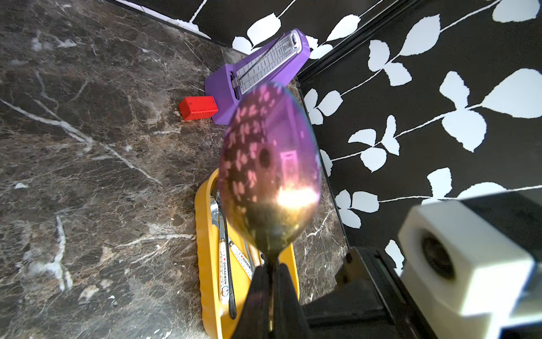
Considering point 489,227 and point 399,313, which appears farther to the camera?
point 399,313

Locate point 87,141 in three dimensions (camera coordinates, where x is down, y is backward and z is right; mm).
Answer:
(-27, -234, -221)

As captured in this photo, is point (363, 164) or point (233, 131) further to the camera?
point (363, 164)

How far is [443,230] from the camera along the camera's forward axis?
0.075 metres

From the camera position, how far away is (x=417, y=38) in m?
0.545

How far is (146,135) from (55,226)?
14.0 centimetres

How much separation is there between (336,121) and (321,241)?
1.363 ft

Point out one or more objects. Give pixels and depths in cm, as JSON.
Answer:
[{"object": "red block", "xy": [197, 108], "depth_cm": 32.7}]

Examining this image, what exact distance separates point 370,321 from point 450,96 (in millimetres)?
654

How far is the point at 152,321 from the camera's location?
233 millimetres

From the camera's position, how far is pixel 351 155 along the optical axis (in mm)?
699

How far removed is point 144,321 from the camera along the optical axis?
0.228 meters

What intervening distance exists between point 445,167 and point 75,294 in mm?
795

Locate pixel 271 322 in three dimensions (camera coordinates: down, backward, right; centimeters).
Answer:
(5.3, -6.8, 0.2)

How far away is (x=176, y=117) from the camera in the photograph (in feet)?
1.070

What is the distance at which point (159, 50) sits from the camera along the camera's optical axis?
13.27 inches

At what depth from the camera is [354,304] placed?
11.5 cm
